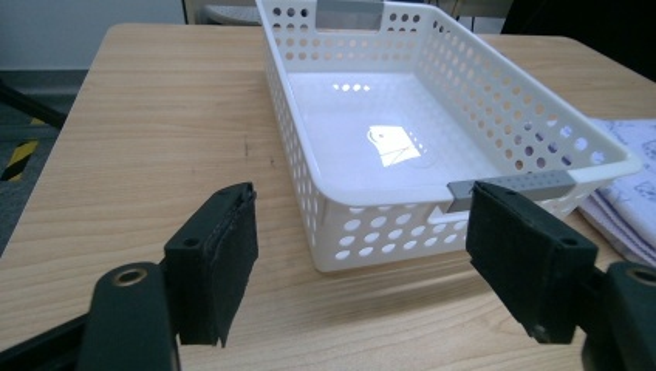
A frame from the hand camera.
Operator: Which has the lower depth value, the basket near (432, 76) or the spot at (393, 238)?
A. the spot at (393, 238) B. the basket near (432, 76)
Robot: A
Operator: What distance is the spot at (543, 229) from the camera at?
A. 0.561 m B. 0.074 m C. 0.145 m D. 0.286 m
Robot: B
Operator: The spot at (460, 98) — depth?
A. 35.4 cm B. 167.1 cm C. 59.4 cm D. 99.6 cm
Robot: A
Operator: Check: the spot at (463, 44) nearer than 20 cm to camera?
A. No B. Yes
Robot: A
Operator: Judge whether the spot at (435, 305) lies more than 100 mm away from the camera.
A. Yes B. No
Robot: A
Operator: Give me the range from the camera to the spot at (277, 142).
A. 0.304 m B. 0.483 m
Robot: A
